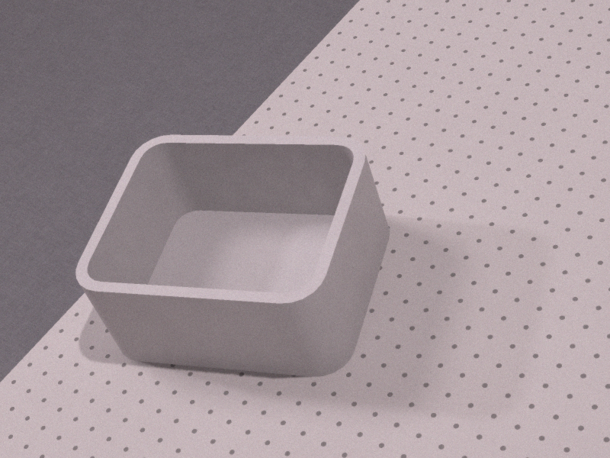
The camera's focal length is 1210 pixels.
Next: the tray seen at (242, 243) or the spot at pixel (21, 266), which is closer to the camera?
the tray seen at (242, 243)
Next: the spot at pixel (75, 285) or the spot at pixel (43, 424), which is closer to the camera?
the spot at pixel (43, 424)
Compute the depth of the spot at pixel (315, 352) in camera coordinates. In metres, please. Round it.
about 0.43 metres
